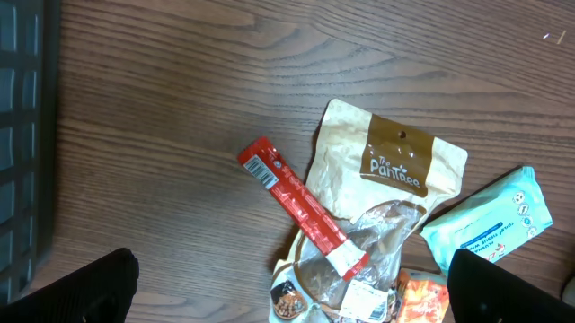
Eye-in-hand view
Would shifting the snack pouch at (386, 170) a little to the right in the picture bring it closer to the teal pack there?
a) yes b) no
a
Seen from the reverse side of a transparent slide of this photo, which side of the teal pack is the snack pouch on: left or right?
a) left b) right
b
